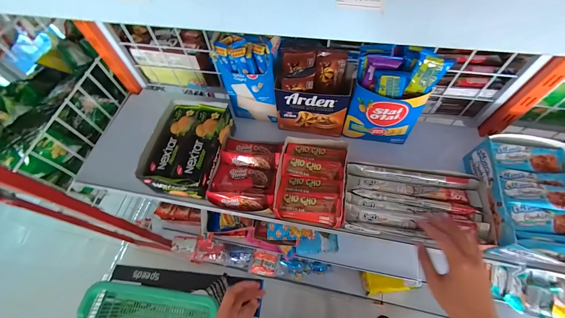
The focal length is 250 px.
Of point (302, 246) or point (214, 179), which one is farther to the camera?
point (302, 246)

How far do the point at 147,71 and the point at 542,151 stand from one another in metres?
0.852

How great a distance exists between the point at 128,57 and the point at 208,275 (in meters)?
0.807

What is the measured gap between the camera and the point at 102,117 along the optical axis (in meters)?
0.653

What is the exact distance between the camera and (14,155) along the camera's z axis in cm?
47.7

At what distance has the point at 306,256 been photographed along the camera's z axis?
30.17 inches

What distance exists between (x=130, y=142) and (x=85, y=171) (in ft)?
0.402

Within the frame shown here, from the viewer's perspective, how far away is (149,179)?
1.456ft

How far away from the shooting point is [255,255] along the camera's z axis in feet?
3.213

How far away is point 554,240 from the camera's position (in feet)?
1.207

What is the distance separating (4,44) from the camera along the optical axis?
412 millimetres

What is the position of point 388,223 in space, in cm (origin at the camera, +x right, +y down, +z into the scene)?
(18.0, 10.9, 42.2)

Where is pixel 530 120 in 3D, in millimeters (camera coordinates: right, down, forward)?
(516, -80, 515)

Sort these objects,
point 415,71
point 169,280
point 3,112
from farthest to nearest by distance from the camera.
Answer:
point 169,280, point 3,112, point 415,71

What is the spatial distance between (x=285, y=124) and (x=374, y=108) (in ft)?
0.631

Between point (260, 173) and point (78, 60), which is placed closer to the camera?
point (260, 173)

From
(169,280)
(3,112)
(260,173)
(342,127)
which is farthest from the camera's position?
(169,280)

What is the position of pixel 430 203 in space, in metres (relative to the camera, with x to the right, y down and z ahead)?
(0.258, 0.077, 0.432)

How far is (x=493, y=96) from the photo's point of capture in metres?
0.493

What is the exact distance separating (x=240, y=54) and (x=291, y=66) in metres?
0.099

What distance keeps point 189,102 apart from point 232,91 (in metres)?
0.284

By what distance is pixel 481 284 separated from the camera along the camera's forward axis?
1.020ft
